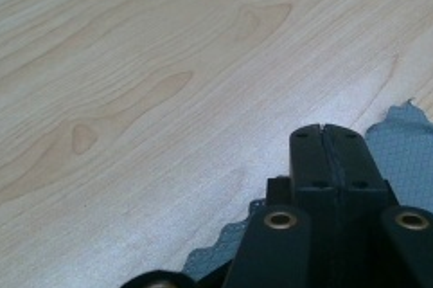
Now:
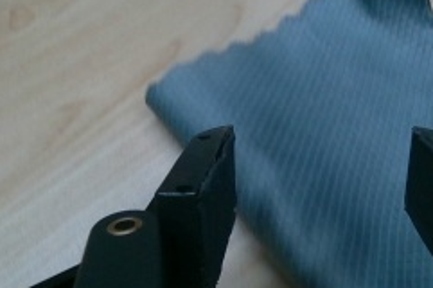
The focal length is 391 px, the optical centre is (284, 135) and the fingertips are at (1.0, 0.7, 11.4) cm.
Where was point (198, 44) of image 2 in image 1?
[261, 174]
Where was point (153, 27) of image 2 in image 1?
[216, 153]
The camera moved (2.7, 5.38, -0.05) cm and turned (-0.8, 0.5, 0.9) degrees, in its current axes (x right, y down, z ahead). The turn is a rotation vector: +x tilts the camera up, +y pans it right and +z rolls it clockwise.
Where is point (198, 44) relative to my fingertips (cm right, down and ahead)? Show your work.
Match in image 1: (261, 174)
Lens distortion: small
Without the rotation = (261, 174) rotated by (0.8, -0.5, -0.9) degrees = (258, 169)
Disparity in y = 169 - 44 = 125 px
Pixels from centre = 169 - 135 = 34 px
Depth = (focal length * move down - pixels from centre * move ahead) / disparity = (391 * 5.38 - 34 * (-0.05)) / 125 = (2103.58 - (-1.7)) / 125 = 2105.28 / 125 = 16.8 cm
Right of the camera = (x - centre x) * depth / focal length = (198 - 284) * 16.8 / 391 = -3.7 cm
Down from the camera = (y - centre y) * depth / focal length = (44 - 135) * 16.8 / 391 = -3.9 cm
From the fingertips = (right, down, depth) - fingertips = (-3.7, -3.9, 16.8) - (1.0, 0.7, 11.4) = (-4.7, -4.6, 5.4) cm
Is that point where the fingertips would close? no
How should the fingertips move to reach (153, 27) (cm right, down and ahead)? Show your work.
Match in image 1: (216, 153)
Lens distortion: small
Without the rotation = (216, 153) rotated by (0.8, -0.5, -0.9) degrees = (213, 149)
Disparity in y = 149 - 27 = 122 px
Pixels from centre = 149 - 135 = 14 px
Depth = (focal length * move down - pixels from centre * move ahead) / disparity = (391 * 5.38 - 14 * (-0.05)) / 122 = (2103.58 - (-0.7)) / 122 = 2104.28 / 122 = 17.2 cm
Right of the camera = (x - centre x) * depth / focal length = (153 - 284) * 17.2 / 391 = -5.8 cm
Down from the camera = (y - centre y) * depth / focal length = (27 - 135) * 17.2 / 391 = -4.8 cm
From the fingertips = (right, down, depth) - fingertips = (-5.8, -4.8, 17.2) - (1.0, 0.7, 11.4) = (-6.8, -5.5, 5.8) cm
Is that point where the fingertips would close? no
